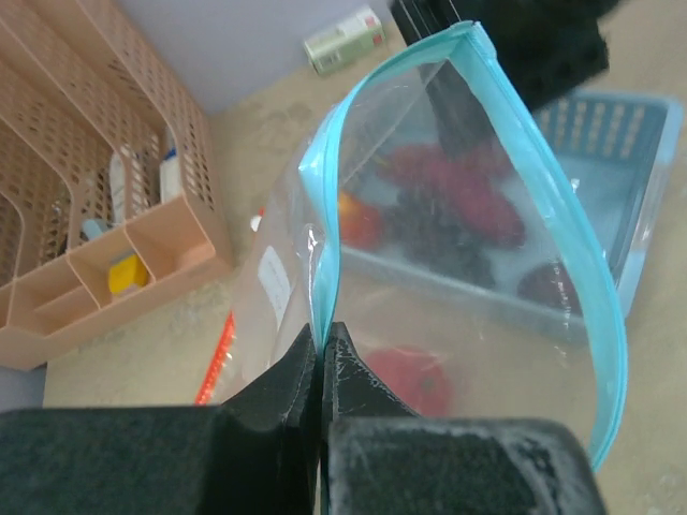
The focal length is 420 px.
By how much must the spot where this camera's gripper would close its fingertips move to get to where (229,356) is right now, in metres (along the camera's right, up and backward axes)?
(-0.113, -0.072, -0.273)

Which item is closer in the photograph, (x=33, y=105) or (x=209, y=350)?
(x=209, y=350)

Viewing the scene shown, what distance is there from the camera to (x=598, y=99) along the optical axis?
357 millimetres

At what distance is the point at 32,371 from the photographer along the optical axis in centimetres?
55.4

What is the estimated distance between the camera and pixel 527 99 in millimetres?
232

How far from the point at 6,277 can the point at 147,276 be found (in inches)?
9.34

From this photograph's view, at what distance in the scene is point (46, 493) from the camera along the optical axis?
2.9 cm

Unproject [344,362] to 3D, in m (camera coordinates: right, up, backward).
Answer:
(-0.001, -0.025, -0.102)

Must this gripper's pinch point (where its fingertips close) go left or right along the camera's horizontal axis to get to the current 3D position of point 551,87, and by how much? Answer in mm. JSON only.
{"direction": "right", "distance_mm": 122}

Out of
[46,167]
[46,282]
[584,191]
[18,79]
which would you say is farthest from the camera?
[46,167]

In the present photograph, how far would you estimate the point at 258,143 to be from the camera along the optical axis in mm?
604

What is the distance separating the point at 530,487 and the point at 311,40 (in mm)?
684

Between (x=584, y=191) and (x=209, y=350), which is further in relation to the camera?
(x=209, y=350)

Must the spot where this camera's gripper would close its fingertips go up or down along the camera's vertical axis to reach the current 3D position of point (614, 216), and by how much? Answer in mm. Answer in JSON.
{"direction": "up", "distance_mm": 67}

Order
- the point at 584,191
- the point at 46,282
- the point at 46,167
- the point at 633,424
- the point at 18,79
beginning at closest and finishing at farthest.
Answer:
the point at 633,424 → the point at 584,191 → the point at 46,282 → the point at 18,79 → the point at 46,167

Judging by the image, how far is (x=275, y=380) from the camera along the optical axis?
91 millimetres

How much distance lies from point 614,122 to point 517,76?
0.20 m

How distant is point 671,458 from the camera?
0.30m

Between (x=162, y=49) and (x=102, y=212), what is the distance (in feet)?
0.81

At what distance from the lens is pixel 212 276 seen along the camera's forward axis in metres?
0.50

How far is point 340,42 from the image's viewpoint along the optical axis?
592mm

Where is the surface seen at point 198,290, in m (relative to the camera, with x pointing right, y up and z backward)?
(-0.186, -0.036, -0.514)

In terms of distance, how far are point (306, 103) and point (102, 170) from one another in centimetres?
32.7

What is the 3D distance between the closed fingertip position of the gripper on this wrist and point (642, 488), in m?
0.29

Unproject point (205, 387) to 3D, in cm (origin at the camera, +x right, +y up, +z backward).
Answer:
(-14.1, -12.4, -40.7)

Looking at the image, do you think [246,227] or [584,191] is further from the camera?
[246,227]

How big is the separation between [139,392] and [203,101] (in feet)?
1.47
